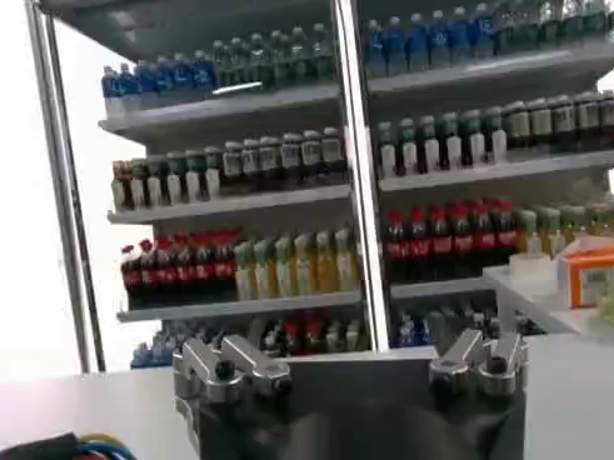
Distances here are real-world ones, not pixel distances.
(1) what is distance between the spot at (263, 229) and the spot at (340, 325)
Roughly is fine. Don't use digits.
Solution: fifty-four centimetres
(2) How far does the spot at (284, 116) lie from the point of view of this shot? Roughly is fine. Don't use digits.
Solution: one hundred fifty-eight centimetres
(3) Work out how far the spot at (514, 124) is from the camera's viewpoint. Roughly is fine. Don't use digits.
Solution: one hundred thirty-one centimetres
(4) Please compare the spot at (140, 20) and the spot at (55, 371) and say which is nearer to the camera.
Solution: the spot at (140, 20)
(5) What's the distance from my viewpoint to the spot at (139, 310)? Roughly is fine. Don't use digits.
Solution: one hundred fifty centimetres
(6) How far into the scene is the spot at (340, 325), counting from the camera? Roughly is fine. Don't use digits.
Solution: one hundred fifty-one centimetres
